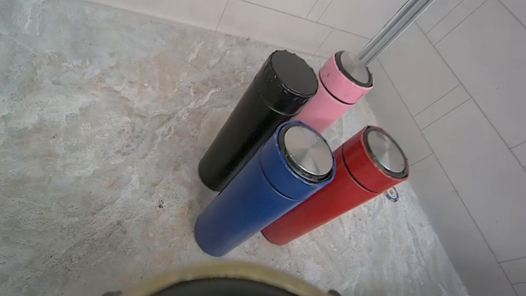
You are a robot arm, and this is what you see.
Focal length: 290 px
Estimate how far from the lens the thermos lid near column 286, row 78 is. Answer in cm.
~29.9 cm
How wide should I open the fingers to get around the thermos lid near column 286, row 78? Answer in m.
~0.057 m
